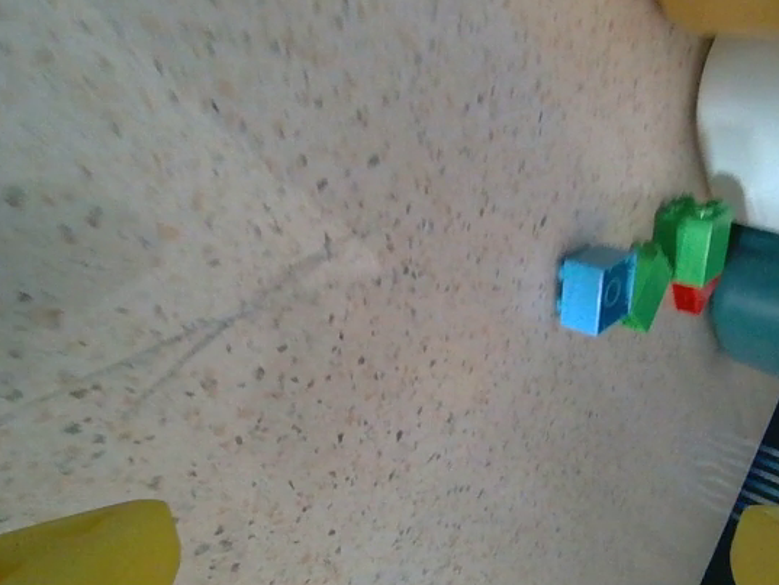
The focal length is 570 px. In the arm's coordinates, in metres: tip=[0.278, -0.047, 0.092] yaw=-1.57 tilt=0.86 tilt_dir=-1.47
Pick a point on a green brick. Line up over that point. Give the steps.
Green brick: at (653, 267)
Going straight down, the gripper lands at: (213, 379)
Offset right in the image ≈ 0.228 m
Offset up in the image ≈ -0.019 m (as if seen from straight overhead; perspective puts the point's pixel above the landing spot)
Image right, in the arm's axes = (cos(yaw), sin(yaw)) = (cos(-1.57), sin(-1.57)) = (0.001, -1.000)
Image up, in the arm's axes = (-sin(yaw), cos(yaw)) = (1.000, 0.001)
Move = offset right × image right + offset up × image up = 0.228 × (0.001, -1.000) + (-0.019) × (1.000, 0.001) = (-0.019, -0.228) m
Target = tip + move = (0.278, -0.047) + (-0.019, -0.228) = (0.259, -0.275) m
Distance to move = √((-0.019)² + (-0.228)²) = 0.229 m
Lined up already (within 0.02 m)? 0.229 ≥ 0.02, so no
